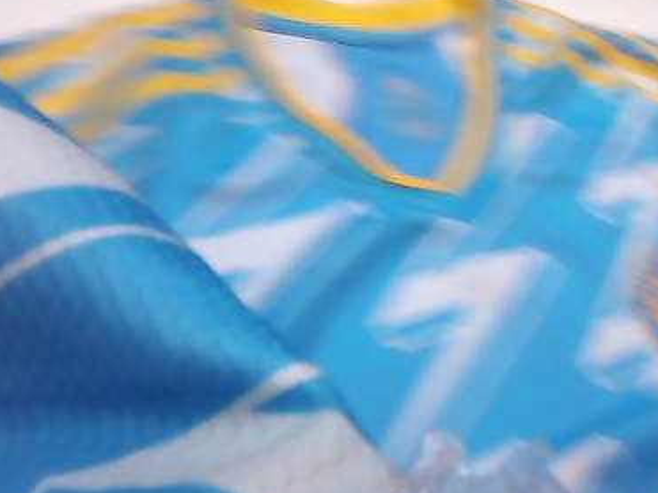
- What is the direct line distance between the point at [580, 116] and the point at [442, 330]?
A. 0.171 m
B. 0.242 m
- A. 0.171 m
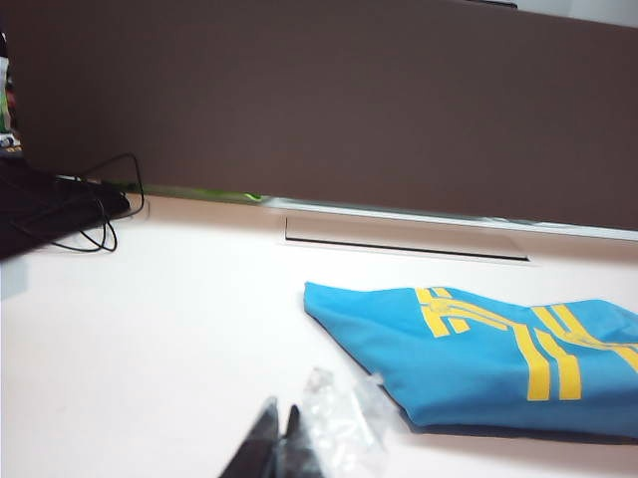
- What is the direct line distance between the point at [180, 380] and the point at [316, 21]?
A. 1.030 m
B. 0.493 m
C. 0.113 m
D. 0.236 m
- B. 0.493 m
